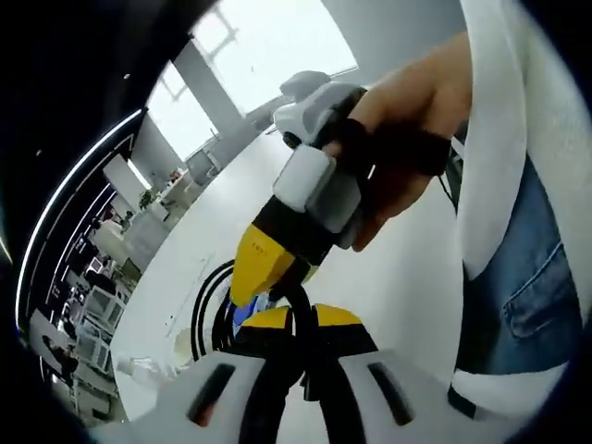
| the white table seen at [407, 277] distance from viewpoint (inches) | 8.9 |
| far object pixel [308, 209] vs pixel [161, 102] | pixel [161, 102] |
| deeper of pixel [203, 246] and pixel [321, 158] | pixel [203, 246] |
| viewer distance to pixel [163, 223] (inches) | 52.1 |
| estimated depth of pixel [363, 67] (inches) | 58.8 |
